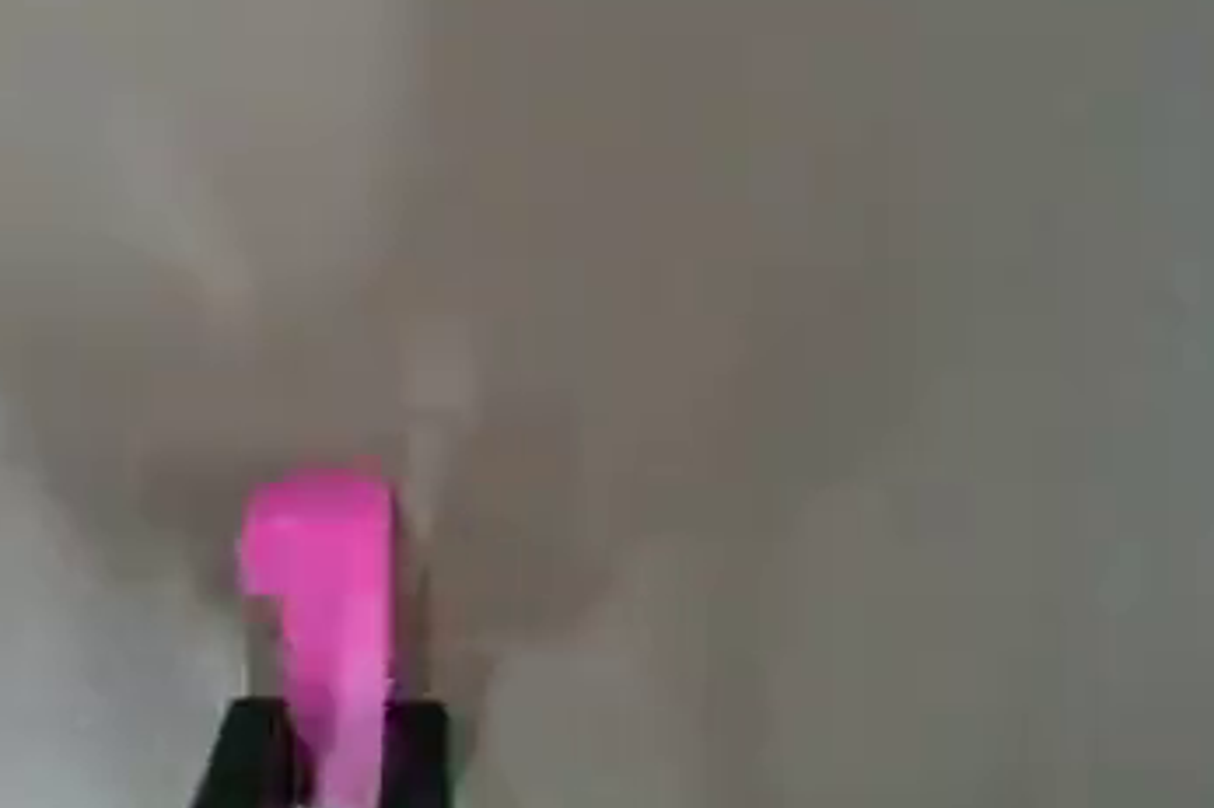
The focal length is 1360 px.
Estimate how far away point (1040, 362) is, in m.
0.147
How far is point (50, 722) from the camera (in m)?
0.163
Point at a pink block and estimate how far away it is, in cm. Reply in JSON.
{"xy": [320, 526], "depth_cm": 14.6}
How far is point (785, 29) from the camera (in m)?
0.139
